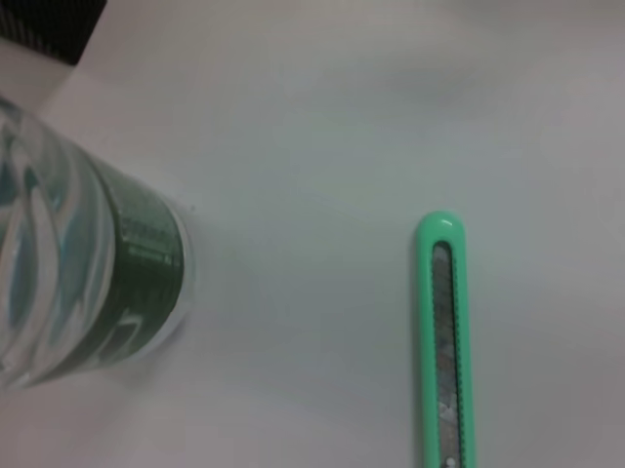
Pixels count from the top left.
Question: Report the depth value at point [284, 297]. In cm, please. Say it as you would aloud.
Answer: Twenty centimetres.

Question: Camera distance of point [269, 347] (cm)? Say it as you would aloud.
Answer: Twenty centimetres.

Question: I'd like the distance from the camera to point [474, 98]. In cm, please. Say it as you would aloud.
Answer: Twenty centimetres.

